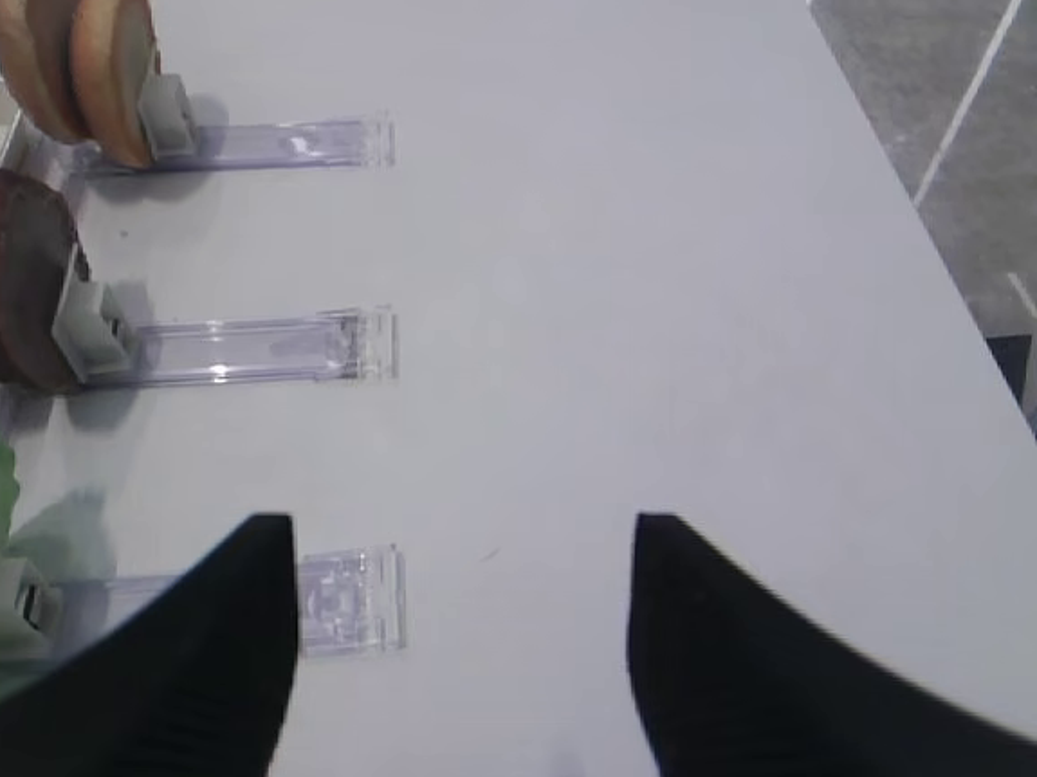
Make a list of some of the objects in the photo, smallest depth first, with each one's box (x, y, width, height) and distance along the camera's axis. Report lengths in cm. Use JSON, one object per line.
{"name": "clear plastic rail", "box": [4, 544, 404, 130], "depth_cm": 33.6}
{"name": "clear plastic rail", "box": [85, 308, 312, 81], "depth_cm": 41.1}
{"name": "clear plastic rail", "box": [70, 115, 325, 63], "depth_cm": 49.7}

